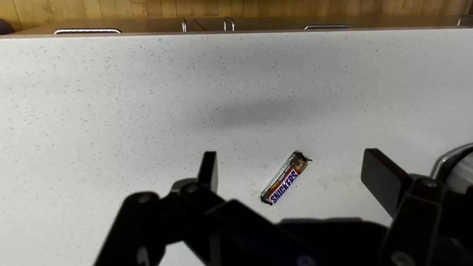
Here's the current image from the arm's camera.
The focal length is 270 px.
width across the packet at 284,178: 3.3 cm
